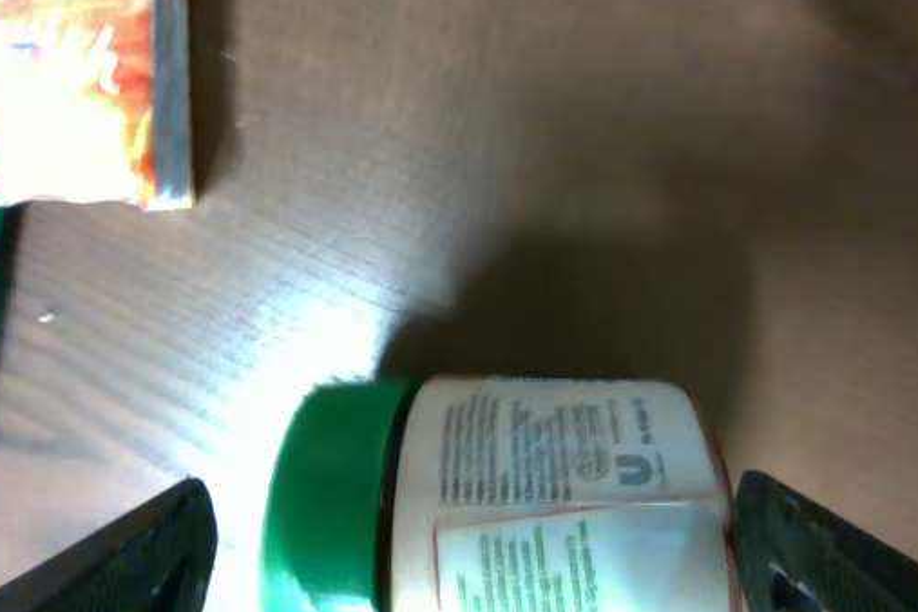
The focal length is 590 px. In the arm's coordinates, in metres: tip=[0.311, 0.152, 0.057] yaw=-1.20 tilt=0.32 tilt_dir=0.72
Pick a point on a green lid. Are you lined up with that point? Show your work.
Green lid: pixel (325, 507)
Spot straight below the gripper: (460, 529)
Error right in the picture ≈ -0.025 m
Error up in the picture ≈ 0.000 m
Picture right, in the arm's axes = (cos(yaw), sin(yaw)) = (cos(-1.20), sin(-1.20)) = (0.362, -0.932)
Picture up, in the arm's axes = (-sin(yaw), cos(yaw)) = (0.932, 0.362)
Move = error right × picture right + error up × picture up = -0.025 × (0.362, -0.932) + 0.000 × (0.932, 0.362) = (-0.009, 0.023) m
New position = tip + move = (0.311, 0.152) + (-0.009, 0.023) = (0.302, 0.175) m
Distance to move = √((-0.009)² + 0.023²) = 0.025 m
Lined up (within 0.02 m)? 0.025 ≥ 0.02, so no
